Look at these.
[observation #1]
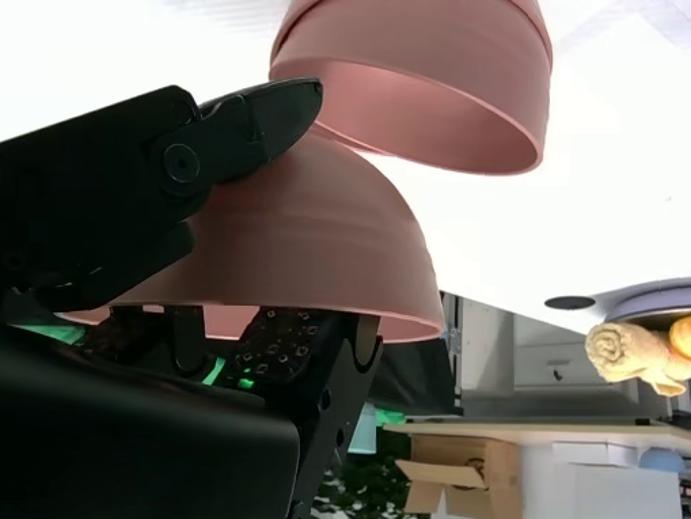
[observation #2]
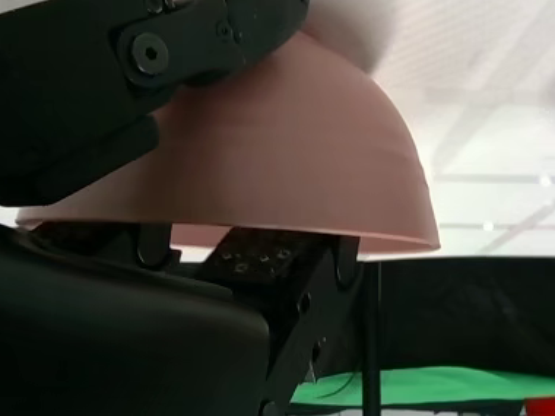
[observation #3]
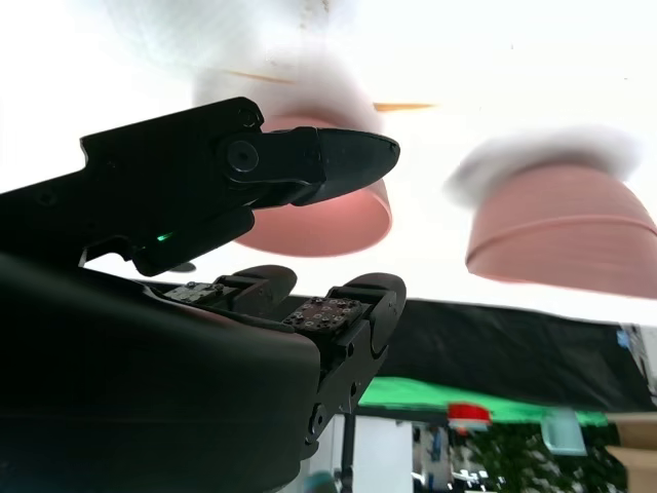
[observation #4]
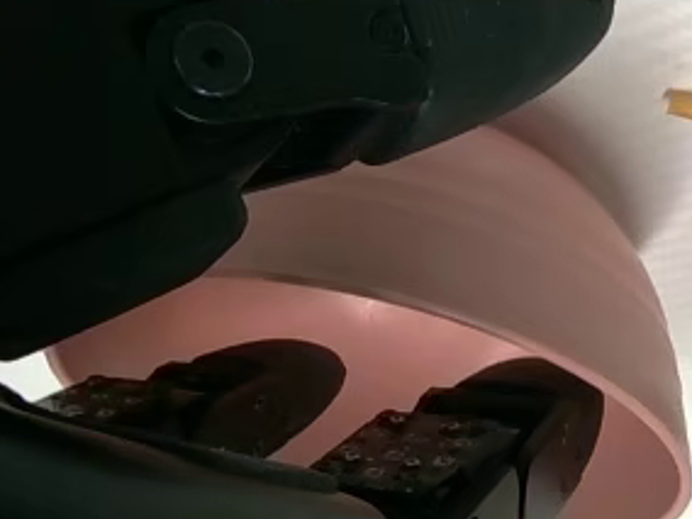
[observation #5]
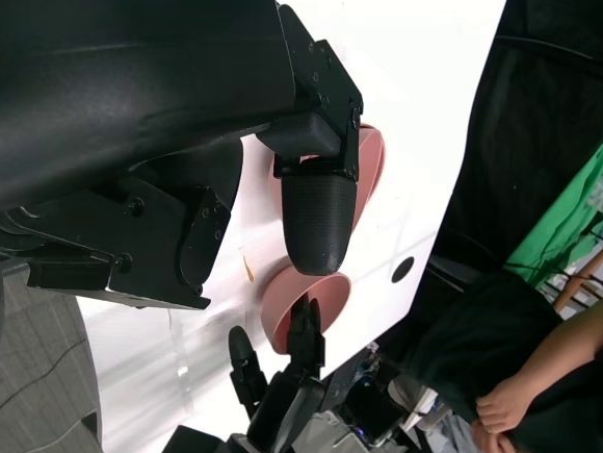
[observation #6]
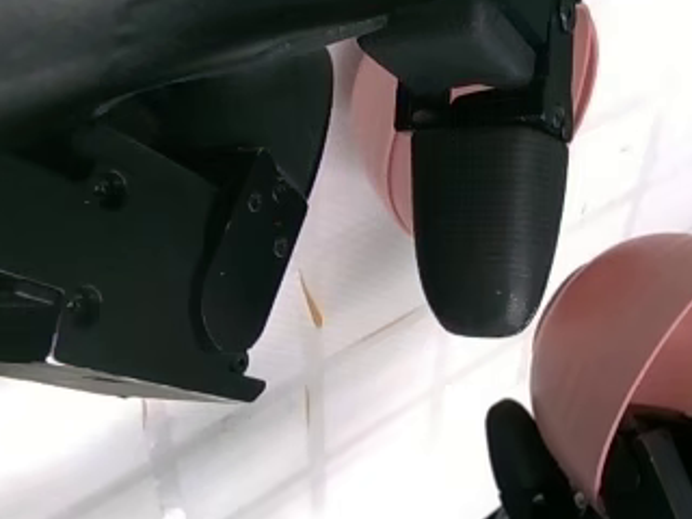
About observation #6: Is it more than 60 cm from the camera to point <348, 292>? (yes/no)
No.
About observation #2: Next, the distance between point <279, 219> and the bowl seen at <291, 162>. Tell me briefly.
Estimated: 1.3 cm.
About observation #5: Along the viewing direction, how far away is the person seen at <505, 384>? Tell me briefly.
Looks like 85.0 cm.
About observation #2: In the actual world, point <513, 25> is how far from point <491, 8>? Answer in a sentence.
I get 1.3 cm.
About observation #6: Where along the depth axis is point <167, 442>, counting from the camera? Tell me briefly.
Somewhere near 44.3 cm.
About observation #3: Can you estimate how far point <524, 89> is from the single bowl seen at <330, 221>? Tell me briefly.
Somewhere around 15.8 cm.
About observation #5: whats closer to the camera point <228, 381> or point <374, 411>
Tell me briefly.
point <228, 381>
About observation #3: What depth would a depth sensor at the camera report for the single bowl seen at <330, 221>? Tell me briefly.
31.7 cm or so.
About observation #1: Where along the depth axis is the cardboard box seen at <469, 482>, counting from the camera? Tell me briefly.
Roughly 182.6 cm from the viewpoint.
